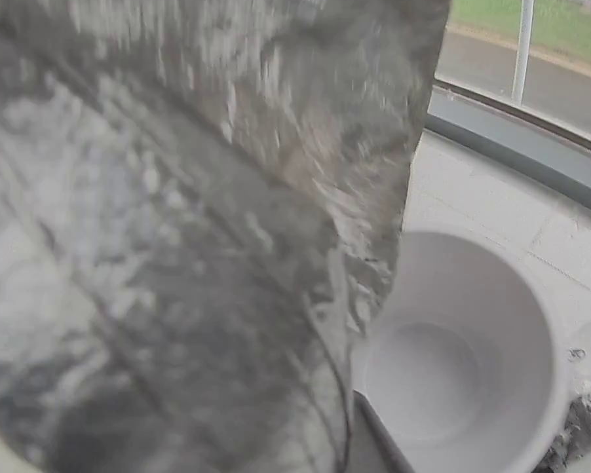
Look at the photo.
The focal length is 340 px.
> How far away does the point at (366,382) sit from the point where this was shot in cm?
Approx. 45.0 centimetres.
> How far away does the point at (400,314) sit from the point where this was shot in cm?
Approx. 44.4 centimetres.
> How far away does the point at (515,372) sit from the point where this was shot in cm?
Approx. 26.4 centimetres.
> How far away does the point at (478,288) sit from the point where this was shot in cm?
Approx. 28.9 centimetres.
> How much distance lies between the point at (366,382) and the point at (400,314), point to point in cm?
Approx. 10.7 centimetres.
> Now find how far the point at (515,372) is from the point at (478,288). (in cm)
Approx. 8.7 centimetres.
